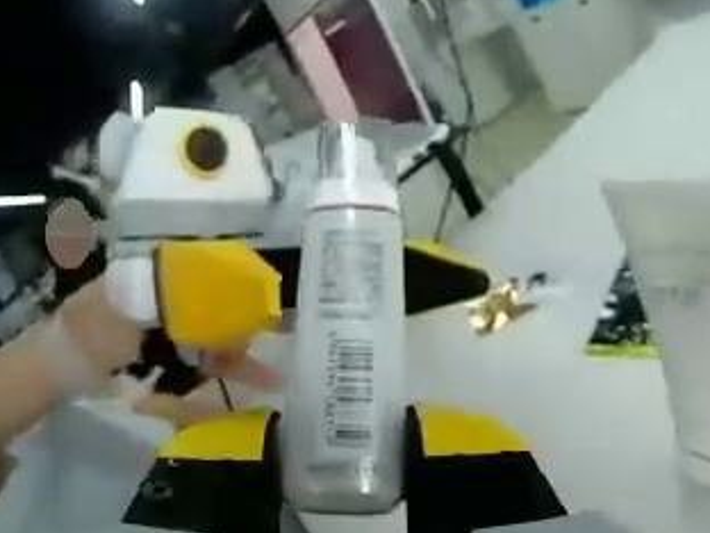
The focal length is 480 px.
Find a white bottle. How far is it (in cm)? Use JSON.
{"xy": [349, 333], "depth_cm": 11.1}
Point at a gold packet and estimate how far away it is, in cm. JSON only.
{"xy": [504, 306], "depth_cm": 44.4}
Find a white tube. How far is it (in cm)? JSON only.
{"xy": [686, 322], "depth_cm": 14.7}
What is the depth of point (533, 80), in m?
3.41
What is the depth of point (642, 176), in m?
0.49
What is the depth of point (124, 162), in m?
0.22
